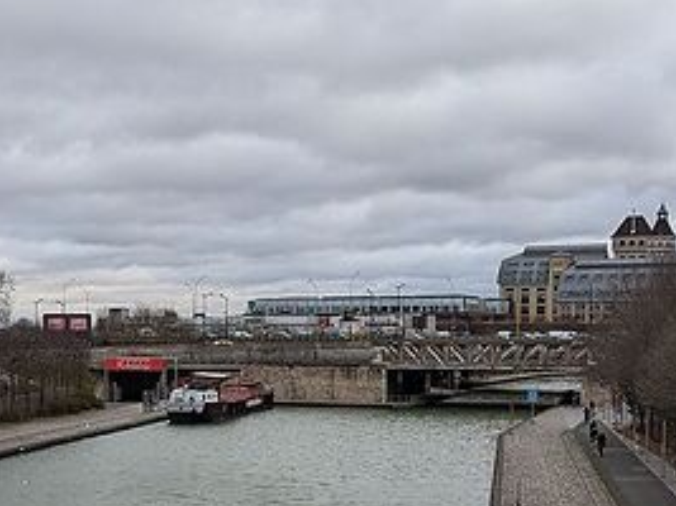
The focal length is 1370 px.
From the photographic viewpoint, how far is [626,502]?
45.9 m

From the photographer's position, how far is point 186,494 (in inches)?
1956

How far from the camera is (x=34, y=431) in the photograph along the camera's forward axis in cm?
7572

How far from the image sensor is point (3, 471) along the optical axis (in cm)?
5611
